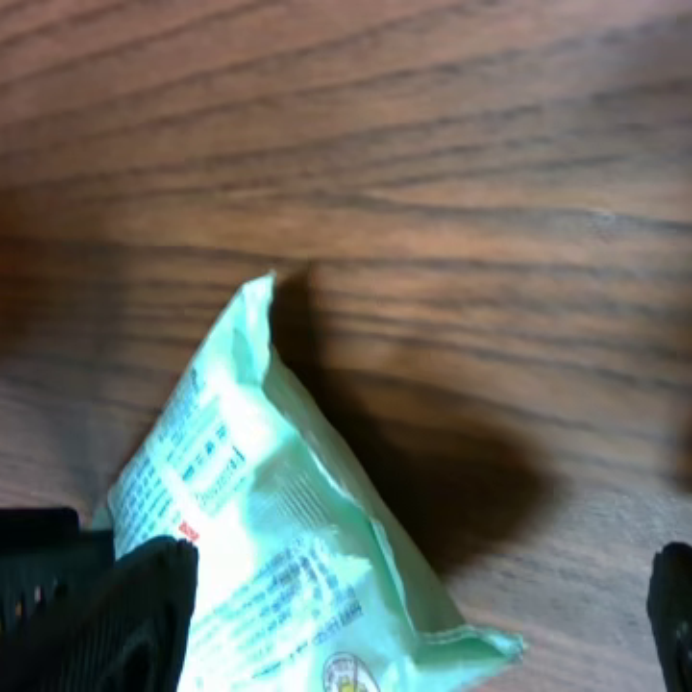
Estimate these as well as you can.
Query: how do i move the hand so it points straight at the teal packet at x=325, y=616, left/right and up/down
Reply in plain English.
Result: The move is 19mm left and 24mm down.
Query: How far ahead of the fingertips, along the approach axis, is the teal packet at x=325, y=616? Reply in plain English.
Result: The teal packet at x=325, y=616: 13mm.
